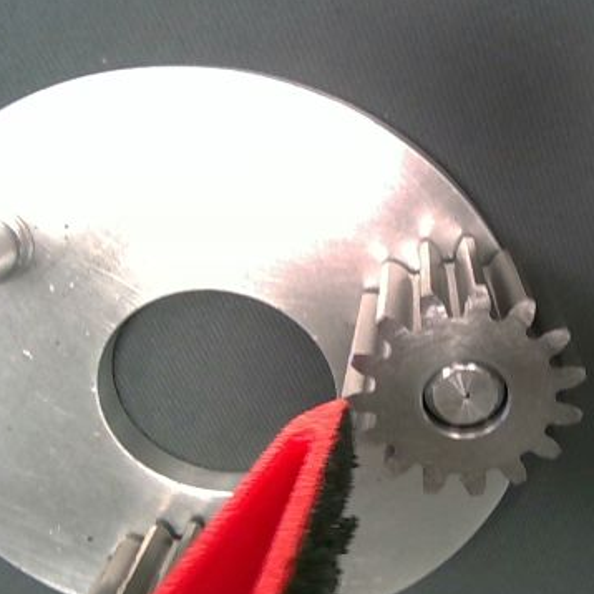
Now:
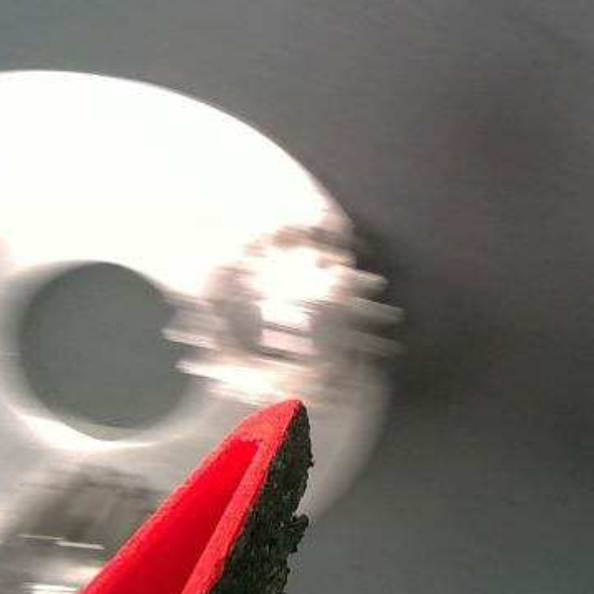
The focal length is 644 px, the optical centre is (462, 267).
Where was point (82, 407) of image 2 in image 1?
[192, 451]
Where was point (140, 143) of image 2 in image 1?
[291, 154]
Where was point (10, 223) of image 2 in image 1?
[128, 244]
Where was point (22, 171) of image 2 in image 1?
[146, 183]
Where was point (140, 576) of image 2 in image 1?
on the gripper
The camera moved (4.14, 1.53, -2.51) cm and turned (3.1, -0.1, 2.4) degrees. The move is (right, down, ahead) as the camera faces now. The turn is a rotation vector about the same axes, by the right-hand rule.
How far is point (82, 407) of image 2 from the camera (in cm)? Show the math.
In image 1: (192, 451)
Lens distortion: too large to triangulate
Depth by eye ≈ 16.8 cm
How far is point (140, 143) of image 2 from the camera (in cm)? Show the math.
In image 1: (291, 154)
Lens distortion: small
With the camera's turn undone = (291, 154) rotated by (-3.1, 0.1, -2.4) degrees = (290, 197)
Parallax in x = 290 - 140 = 150 px
Pixels from centre = 290 - 462 = -172 px
Depth = (focal length · move right - pixels from centre · move ahead) / parallax = (644 · 4.14 - (-172) · (-2.51)) / 150 = (2666.16 - 431.72) / 150 = 2234.44 / 150 = 14.9 cm
